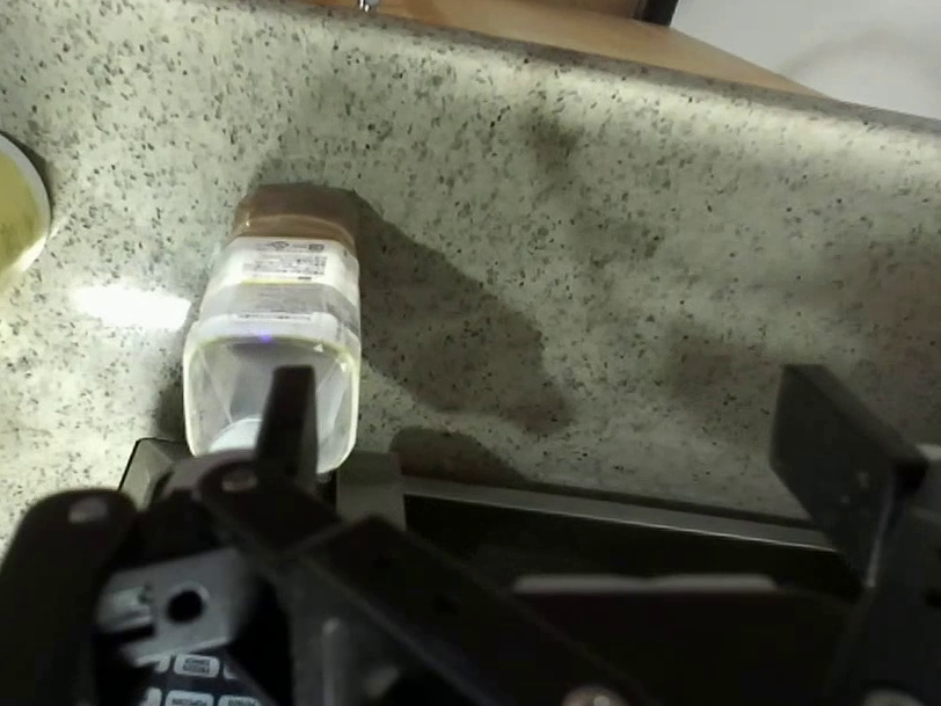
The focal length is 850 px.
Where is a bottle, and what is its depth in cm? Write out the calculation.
Pixel: (281, 301)
Endpoints: (194, 322), (360, 332)
Span in pixels = √((360 − 194)² + (332 − 322)²) = 166 px
Actual span ≈ 5.6 cm
Depth = focal length × actual span ÷ span in pixels = 850 × 5.6 ÷ 166 = 28.7 cm
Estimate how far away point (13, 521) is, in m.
0.51
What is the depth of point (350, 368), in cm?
28.3
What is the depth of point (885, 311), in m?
0.47
